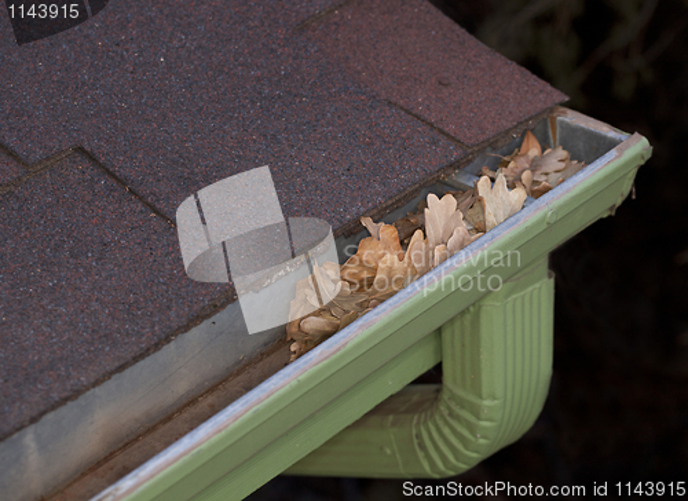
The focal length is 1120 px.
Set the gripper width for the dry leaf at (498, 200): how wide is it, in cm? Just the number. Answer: 3.7
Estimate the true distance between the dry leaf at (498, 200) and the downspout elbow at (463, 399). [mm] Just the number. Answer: 188
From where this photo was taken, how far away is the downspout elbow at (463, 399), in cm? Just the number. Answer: 93.4
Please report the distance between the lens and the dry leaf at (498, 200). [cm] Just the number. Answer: 84.0
